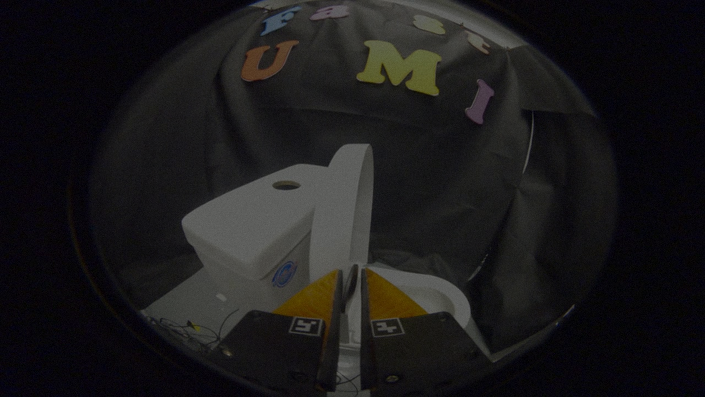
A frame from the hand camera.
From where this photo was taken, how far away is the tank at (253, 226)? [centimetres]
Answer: 14.9
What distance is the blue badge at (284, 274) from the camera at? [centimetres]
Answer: 17.0
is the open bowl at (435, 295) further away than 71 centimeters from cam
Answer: no
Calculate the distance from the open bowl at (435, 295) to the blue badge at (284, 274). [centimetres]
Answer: 52.9
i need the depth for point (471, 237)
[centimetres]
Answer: 96.4
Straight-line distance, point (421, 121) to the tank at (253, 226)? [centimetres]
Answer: 84.7
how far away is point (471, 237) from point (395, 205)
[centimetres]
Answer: 58.5
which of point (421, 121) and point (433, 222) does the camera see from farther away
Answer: point (433, 222)
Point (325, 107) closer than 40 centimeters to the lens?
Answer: no
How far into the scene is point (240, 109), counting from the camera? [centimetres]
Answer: 64.9
